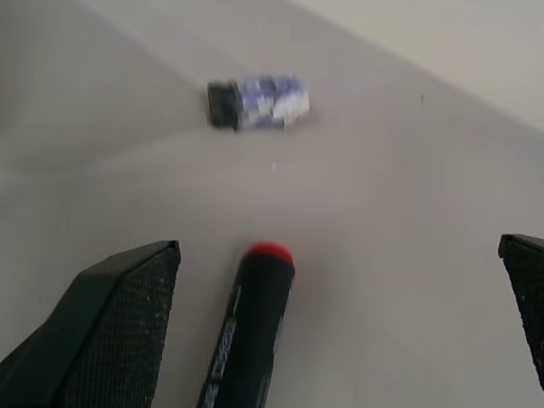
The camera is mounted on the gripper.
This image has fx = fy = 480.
**Question:** Measure how far the marker at (231, 379) and the spot at (151, 350) are from each other.
**Answer:** Around 5.4 centimeters.

**Question:** Give me the depth of the marker at (231, 379).
**Answer:** Around 13.3 centimeters.

**Question:** What's the distance from my viewpoint to the spot at (151, 350)?
**Answer:** Around 8.5 centimeters.

